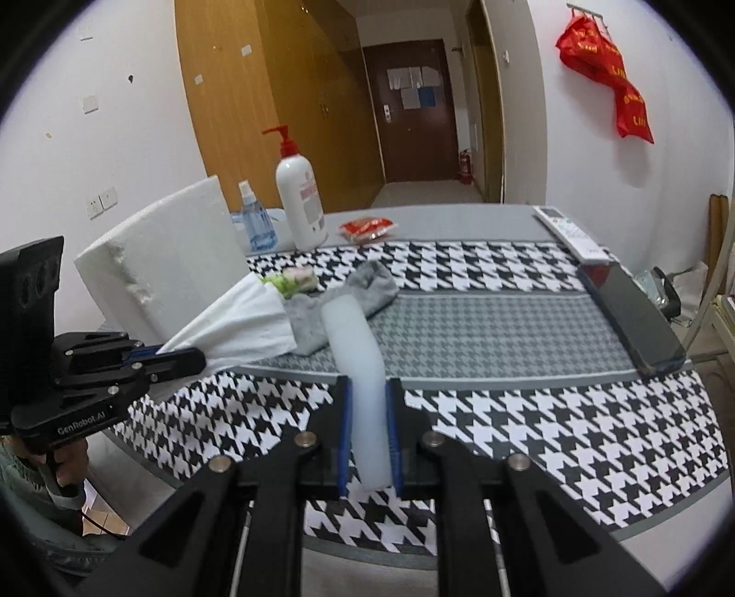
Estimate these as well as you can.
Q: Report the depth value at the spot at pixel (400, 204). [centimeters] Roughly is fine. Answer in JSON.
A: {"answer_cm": 283}
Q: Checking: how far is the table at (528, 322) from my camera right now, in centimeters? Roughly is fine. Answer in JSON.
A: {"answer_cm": 23}
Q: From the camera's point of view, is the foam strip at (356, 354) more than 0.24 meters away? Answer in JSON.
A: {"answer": false}
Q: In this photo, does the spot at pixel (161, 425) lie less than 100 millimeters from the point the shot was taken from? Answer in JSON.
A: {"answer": false}
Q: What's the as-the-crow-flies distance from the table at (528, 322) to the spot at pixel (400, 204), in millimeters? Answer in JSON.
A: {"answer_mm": 2853}
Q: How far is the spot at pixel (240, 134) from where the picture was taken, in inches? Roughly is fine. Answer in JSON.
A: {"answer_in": 48}
